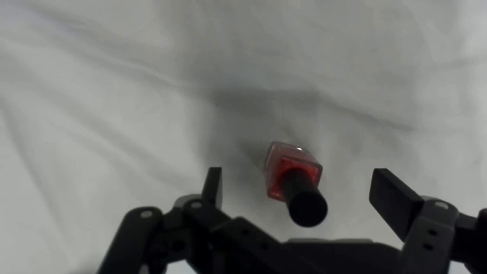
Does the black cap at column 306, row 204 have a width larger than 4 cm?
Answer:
no
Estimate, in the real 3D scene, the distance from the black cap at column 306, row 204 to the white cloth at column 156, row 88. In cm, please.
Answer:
Just about 12.8 cm.
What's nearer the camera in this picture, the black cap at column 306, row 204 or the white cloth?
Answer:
It looks like the black cap is nearer.
